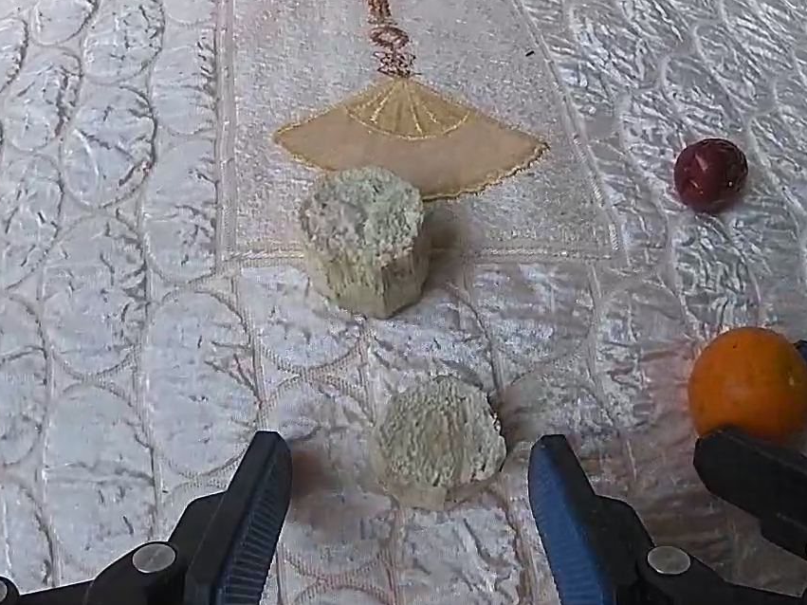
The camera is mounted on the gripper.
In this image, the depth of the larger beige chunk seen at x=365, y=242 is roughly 5.0 inches.
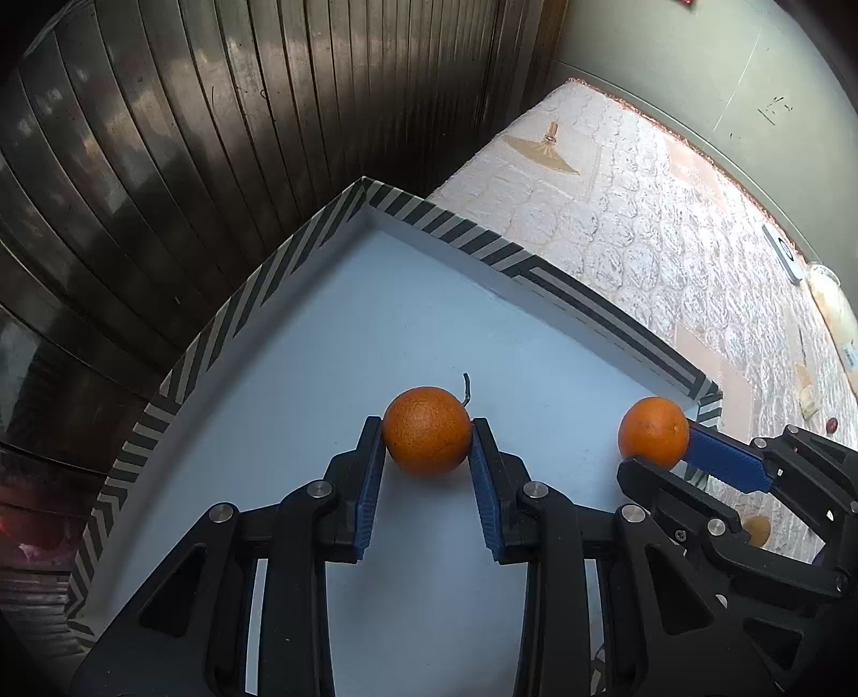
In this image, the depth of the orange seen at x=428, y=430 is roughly 4.0 inches.
